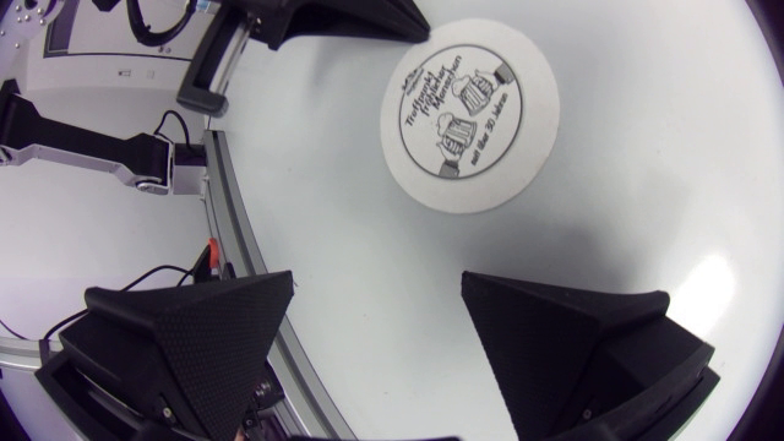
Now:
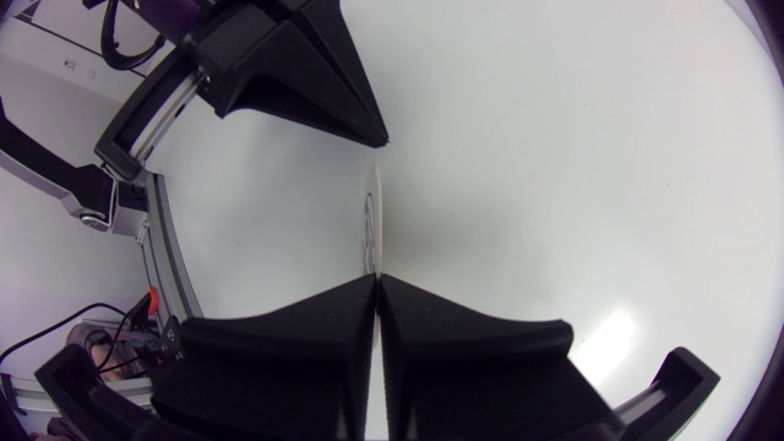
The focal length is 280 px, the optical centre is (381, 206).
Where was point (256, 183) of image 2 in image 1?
[302, 100]
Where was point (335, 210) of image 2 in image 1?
[383, 98]
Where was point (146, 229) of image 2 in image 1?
[206, 183]
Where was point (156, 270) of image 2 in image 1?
[215, 221]
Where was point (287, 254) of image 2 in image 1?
[336, 166]
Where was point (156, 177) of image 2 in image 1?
[215, 133]
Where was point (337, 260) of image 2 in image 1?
[390, 158]
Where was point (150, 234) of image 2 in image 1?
[209, 187]
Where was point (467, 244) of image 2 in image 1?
[558, 104]
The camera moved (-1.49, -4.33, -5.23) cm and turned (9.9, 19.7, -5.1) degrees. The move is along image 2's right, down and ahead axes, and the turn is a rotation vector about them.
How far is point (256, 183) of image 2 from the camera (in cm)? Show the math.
In image 1: (302, 100)
Lens distortion: too large to triangulate
Depth by eye ≈ 26.3 cm
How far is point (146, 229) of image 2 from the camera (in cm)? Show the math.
In image 1: (206, 183)
Lens distortion: too large to triangulate
Depth by eye ≈ 30.6 cm
